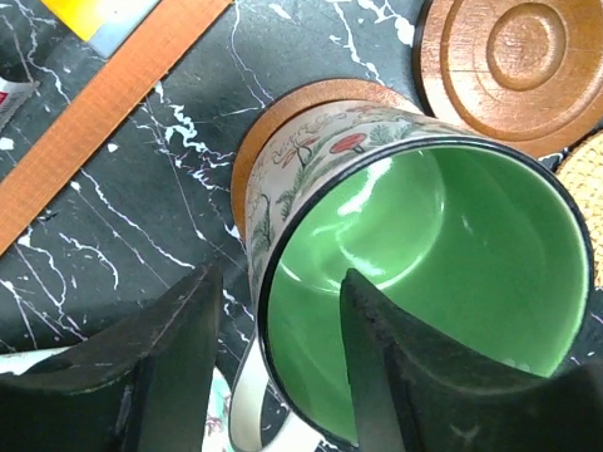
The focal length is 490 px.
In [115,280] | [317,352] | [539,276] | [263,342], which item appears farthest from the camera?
[115,280]

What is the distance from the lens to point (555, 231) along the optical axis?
0.492 ft

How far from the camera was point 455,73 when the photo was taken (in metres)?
0.233

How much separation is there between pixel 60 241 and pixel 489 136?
0.726 ft

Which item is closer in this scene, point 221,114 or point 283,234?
point 283,234

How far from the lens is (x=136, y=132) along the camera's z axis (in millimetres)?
231

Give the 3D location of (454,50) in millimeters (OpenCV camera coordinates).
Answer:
(72, -82, 230)

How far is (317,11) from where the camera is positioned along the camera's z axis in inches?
8.83

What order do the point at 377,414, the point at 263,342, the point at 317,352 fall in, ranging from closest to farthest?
the point at 377,414
the point at 263,342
the point at 317,352

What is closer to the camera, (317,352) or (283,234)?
(283,234)

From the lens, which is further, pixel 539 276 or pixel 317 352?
pixel 317 352

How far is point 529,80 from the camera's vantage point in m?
0.243

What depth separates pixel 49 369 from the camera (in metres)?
0.068

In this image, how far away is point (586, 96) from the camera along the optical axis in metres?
0.246

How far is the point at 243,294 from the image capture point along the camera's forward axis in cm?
26.8

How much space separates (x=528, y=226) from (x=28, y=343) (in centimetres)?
25.0

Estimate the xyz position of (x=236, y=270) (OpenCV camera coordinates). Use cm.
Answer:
(-3.5, 2.4, 26.3)

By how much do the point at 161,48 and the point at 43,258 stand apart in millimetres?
125

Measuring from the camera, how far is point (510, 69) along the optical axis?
9.46 inches

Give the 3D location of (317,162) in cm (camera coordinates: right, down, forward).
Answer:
(0.5, -1.9, 14.4)

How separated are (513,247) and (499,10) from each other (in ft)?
0.395

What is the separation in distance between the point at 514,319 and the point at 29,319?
0.766ft

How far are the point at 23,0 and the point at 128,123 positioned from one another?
68 mm
